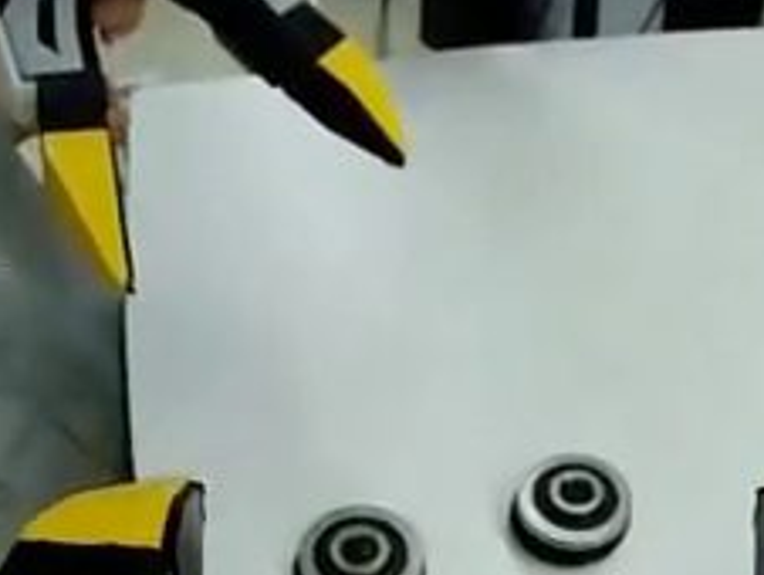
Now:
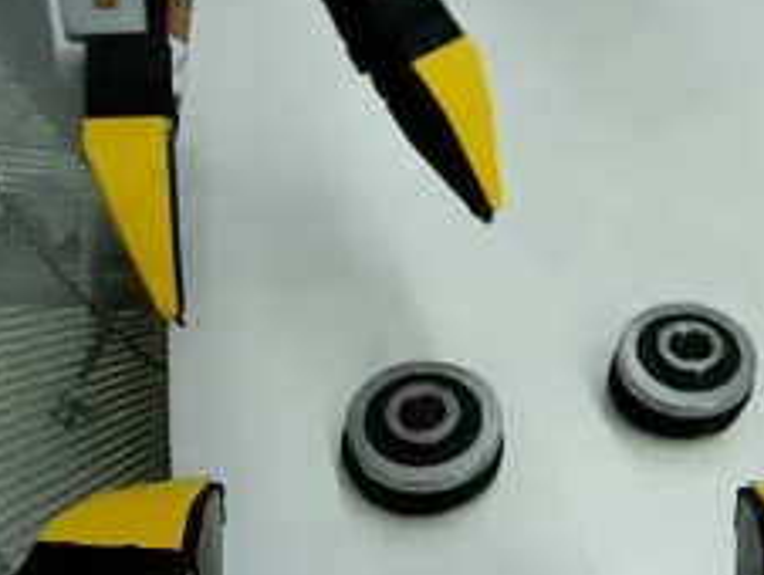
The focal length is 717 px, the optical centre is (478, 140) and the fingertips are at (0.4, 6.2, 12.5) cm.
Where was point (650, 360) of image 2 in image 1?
[544, 504]
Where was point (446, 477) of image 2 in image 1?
out of view
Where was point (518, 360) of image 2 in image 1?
[436, 498]
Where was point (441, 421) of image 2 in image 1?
[375, 556]
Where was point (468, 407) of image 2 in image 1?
[396, 545]
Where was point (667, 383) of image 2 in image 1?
[558, 523]
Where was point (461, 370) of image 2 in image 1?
[389, 513]
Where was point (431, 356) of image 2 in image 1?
[364, 501]
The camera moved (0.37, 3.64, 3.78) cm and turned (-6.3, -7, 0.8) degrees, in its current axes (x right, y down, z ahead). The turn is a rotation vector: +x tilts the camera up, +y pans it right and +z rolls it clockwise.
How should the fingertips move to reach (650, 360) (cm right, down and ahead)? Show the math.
In image 1: (544, 504)
Lens distortion: too large to triangulate
Depth ≈ 19.1 cm
Right of the camera ≈ 4.9 cm
Down from the camera ≈ 6.2 cm
Offset = (right, down, depth) − fingertips = (4.9, 6.2, 19.1) − (0.4, 6.2, 12.5) = (4.5, 0.0, 6.6) cm
Between the fingers? no
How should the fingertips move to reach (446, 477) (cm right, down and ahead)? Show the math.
In image 1: out of view, so can't triangulate
Depth ≈ 16.2 cm
Right of the camera ≈ -0.8 cm
Down from the camera ≈ 8.3 cm
Offset = (right, down, depth) − fingertips = (-0.8, 8.3, 16.2) − (0.4, 6.2, 12.5) = (-1.2, 2.1, 3.7) cm
Between the fingers? no
